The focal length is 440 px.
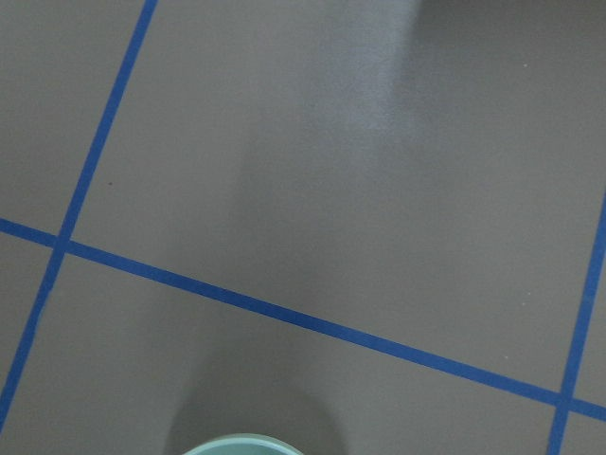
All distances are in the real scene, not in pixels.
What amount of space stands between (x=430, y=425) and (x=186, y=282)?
214mm

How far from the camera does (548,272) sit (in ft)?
1.104

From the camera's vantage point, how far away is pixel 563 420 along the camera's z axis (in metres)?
0.325

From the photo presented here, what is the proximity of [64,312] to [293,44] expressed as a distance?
0.278 meters

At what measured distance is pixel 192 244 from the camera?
1.118ft

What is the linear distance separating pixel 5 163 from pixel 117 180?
0.304 feet

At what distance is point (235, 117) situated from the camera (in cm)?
35.1

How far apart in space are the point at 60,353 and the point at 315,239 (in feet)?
0.702

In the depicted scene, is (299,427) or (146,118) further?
(146,118)

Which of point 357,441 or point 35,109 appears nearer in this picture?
point 357,441

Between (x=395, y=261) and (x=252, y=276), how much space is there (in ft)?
0.365

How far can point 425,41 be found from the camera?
1.169ft

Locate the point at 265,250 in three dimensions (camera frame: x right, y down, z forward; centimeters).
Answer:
(-2.9, 1.9, 34.0)

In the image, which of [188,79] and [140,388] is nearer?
[140,388]

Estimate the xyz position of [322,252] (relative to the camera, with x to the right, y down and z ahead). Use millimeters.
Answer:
(15, 21, 340)

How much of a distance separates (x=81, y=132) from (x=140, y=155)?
0.052 m

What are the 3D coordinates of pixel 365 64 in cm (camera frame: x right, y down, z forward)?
(5.0, -13.1, 35.5)

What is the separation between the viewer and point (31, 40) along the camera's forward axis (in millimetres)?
359

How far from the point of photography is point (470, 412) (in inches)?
12.86

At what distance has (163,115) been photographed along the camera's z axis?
0.352m

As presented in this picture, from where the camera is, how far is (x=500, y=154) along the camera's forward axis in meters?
0.346
